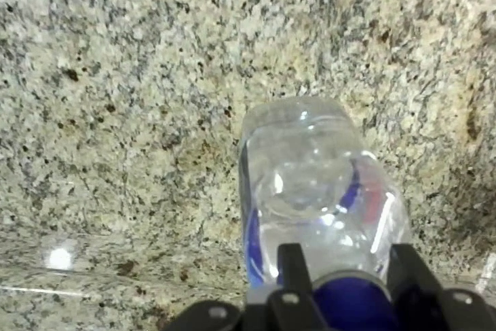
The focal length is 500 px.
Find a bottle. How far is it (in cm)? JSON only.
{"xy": [321, 198], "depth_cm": 18.9}
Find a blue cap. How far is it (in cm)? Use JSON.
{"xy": [352, 300], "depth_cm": 14.9}
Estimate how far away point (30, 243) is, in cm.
47.5
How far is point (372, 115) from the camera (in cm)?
47.9
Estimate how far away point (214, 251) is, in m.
0.52
